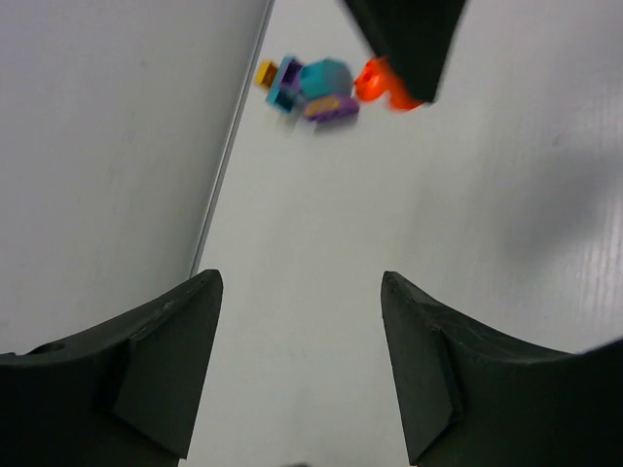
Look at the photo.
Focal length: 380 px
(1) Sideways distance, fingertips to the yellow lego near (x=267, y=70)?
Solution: About 5.2 centimeters left.
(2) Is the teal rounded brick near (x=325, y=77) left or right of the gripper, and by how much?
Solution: For the teal rounded brick near (x=325, y=77): 1.9 centimeters right.
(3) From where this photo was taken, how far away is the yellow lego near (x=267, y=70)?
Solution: It's 47.2 centimeters away.
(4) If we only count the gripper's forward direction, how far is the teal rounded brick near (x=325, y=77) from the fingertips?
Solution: 31.4 centimeters in the pointing direction.
